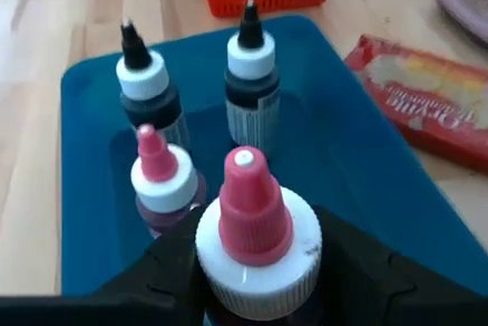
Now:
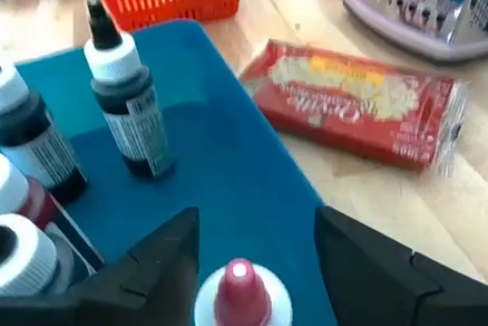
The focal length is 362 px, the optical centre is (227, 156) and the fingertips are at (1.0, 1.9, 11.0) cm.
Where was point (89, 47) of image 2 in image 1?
[232, 44]
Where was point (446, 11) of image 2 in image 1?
out of view
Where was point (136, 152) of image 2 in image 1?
[251, 141]
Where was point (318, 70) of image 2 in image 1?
[415, 72]
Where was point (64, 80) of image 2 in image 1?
[185, 64]
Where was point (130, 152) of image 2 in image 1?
[245, 141]
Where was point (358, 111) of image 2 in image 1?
[458, 118]
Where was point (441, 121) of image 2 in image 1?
out of view
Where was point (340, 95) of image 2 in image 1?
[439, 100]
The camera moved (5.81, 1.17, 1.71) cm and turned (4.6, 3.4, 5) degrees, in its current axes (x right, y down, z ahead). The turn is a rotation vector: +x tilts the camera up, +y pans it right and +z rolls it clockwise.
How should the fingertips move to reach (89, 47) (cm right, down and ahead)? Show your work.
Same point in image 1: (232, 44)
Lens distortion: small
Corrected for the turn = (232, 44) rotated by (-4.6, -3.4, -5) degrees = (202, 76)
Disparity in x = 202 − 89 = 113 px
Pixels from centre = 202 − 227 = -25 px
Depth = (focal length × move right − pixels from centre × move ahead) / disparity = (362 × 5.81 − (-25) × 1.71) / 113 = (2103.22 − (-42.75)) / 113 = 2145.97 / 113 = 19.0 cm
Right of the camera = (x − centre x) × depth / focal length = (89 − 227) × 19.0 / 362 = -7.2 cm
Down from the camera = (y − centre y) × depth / focal length = (47 − 156) × 19.0 / 362 = -5.7 cm
From the fingertips = (right, down, depth) − fingertips = (-7.2, -5.7, 19.0) − (1.0, 1.9, 11.0) = (-8.2, -7.6, 8.0) cm
Would the fingertips close on that exact spot? no
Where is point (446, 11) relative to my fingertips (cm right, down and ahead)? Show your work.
Same point in image 1: out of view, so can't triangulate
Depth ≈ 28.0 cm
Right of the camera ≈ 17.1 cm
Down from the camera ≈ -11.3 cm
From the fingertips = (right, down, depth) − fingertips = (17.1, -11.3, 28.0) − (1.0, 1.9, 11.0) = (16.1, -13.2, 17.0) cm
Would the fingertips close on that exact spot? no
